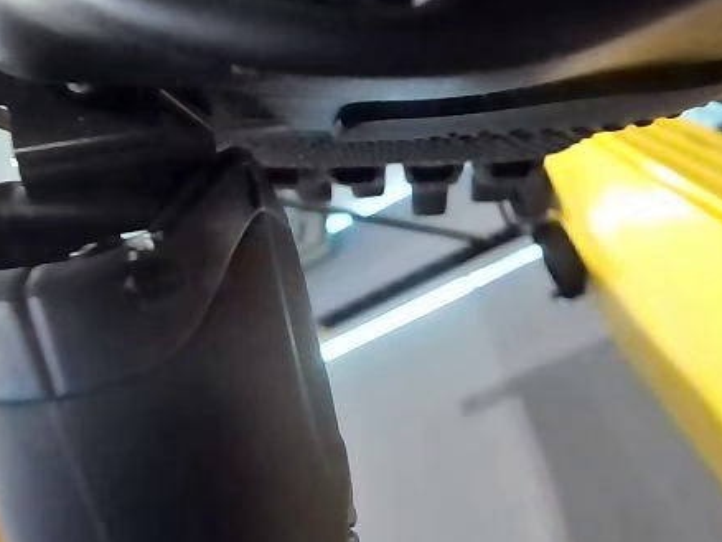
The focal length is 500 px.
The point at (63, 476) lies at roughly 5.3 cm from the camera.
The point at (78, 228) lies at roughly 6.0 cm from the camera.
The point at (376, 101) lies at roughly 6.2 cm from the camera.
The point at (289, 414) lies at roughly 6.8 cm from the camera.
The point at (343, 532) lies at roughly 8.4 cm from the camera.
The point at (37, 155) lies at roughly 6.0 cm from the camera.
